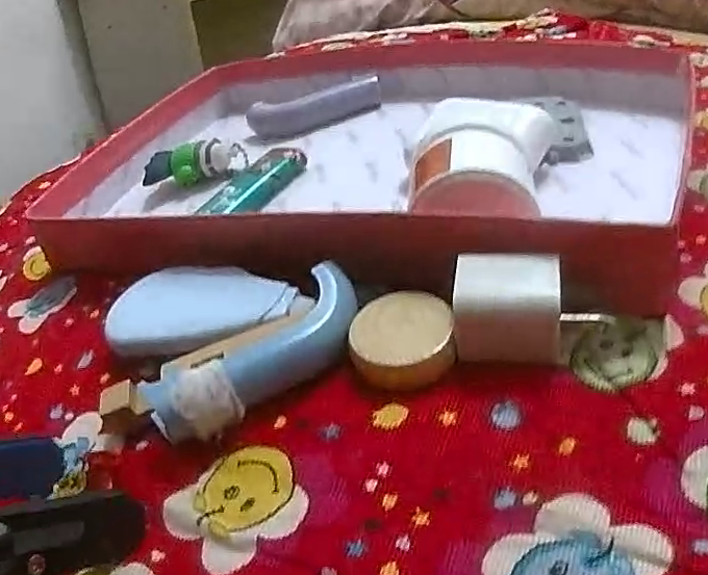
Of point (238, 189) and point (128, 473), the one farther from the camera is point (238, 189).
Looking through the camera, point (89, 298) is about 26.8 centimeters away.
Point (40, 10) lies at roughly 137.3 centimeters from the camera.
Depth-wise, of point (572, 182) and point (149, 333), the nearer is point (149, 333).
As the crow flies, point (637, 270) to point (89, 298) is 21.9 centimeters.
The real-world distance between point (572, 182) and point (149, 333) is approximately 16.6 centimeters.
